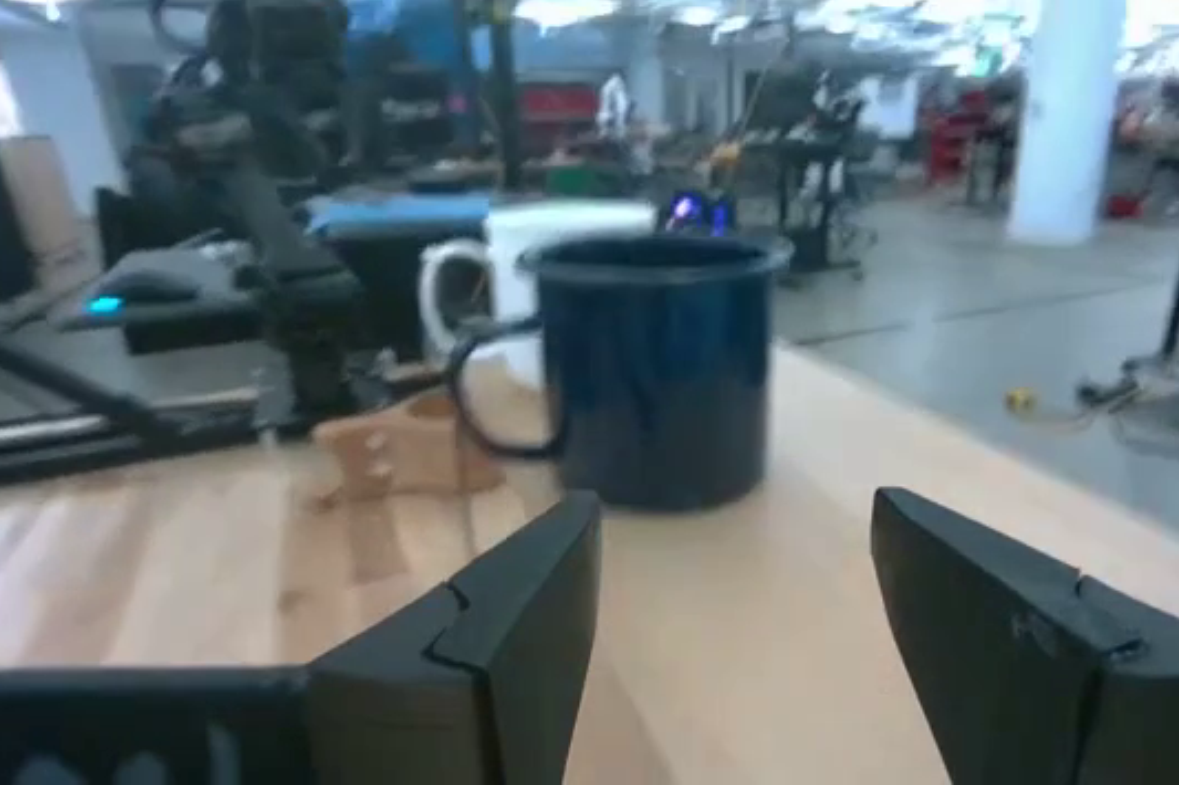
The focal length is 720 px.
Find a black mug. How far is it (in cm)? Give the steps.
Location: (664, 368)
Opposite edges: (455, 347), (768, 379)
Apparent span = √((768 − 455)² + (379 − 347)²) = 315 px
Real span ≈ 11.4 cm
Distance = focal length × real span ÷ apparent span = 720 × 11.4 ÷ 315 = 26.1 cm
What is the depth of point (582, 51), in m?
5.38
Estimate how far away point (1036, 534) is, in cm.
24.6
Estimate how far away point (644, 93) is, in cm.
545.7
